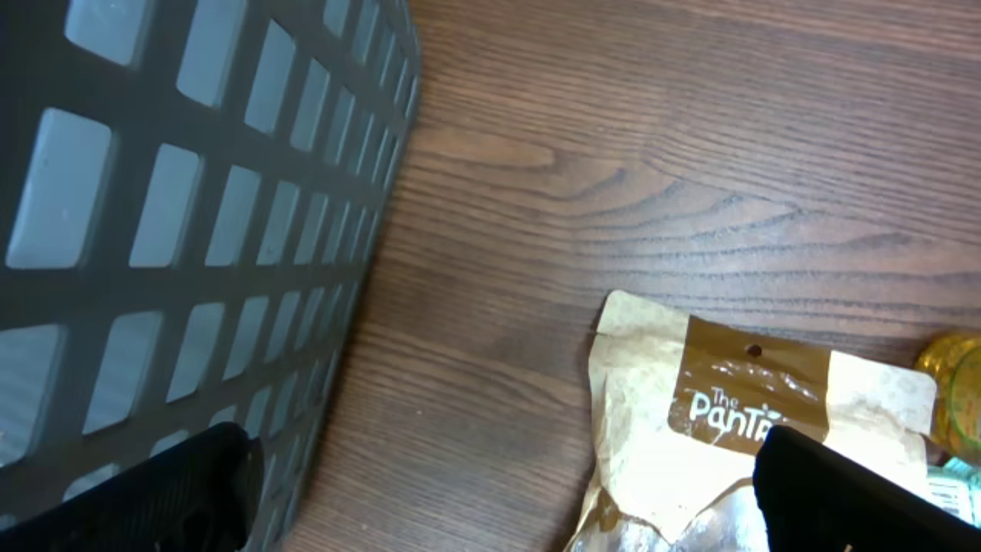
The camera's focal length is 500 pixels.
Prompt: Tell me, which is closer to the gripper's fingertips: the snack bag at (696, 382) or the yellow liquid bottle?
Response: The snack bag.

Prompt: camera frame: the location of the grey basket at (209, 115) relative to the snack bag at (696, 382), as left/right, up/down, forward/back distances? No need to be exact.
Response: Left: 0.16 meters; up: 0.09 meters; back: 0.13 meters.

